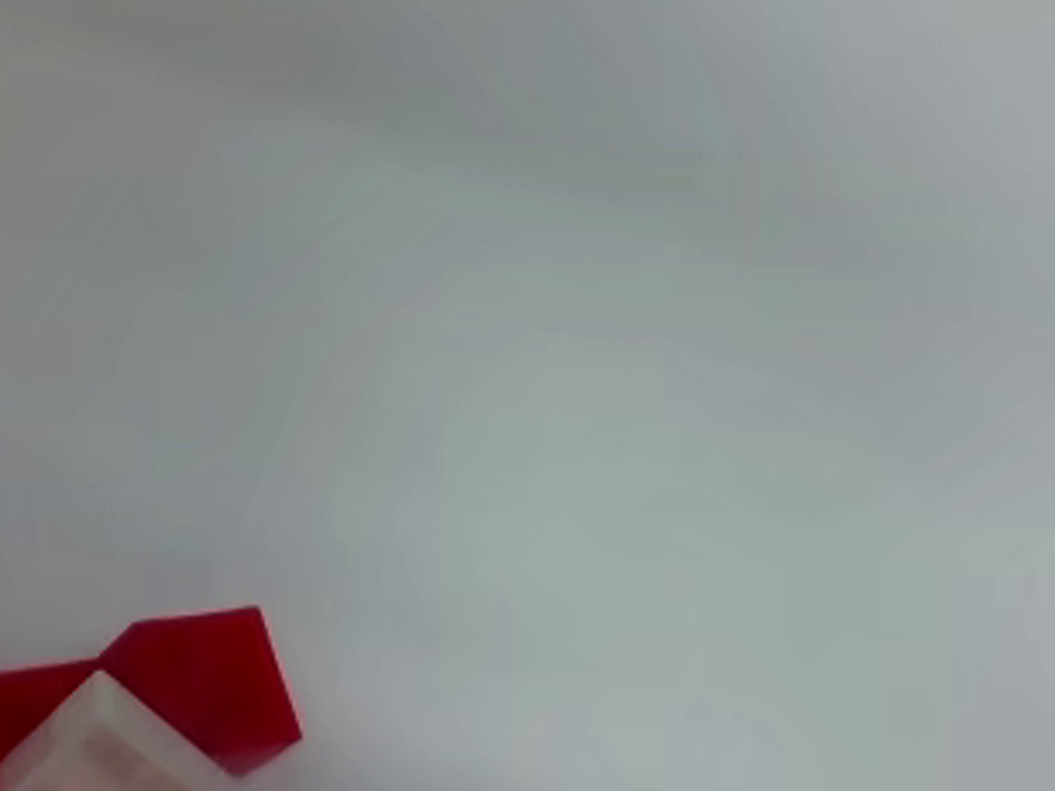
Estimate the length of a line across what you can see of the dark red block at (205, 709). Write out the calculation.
Physical size: about 1.7 cm
Endpoints: (173, 618), (225, 767)
Size in pixels = sqrt((225 - 173)^2 + (767 - 618)^2) = 158 px
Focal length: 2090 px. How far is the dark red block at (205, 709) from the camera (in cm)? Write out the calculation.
Distance = focal length * physical size / size in pixels = 2090 * 1.7 / 158 = 22.5 cm
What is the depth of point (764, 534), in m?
0.250
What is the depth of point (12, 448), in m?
0.231
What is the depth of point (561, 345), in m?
0.253
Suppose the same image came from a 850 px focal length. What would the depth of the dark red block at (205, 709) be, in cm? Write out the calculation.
Distance = focal length * physical size / size in pixels = 850 * 1.7 / 158 = 9.1 cm
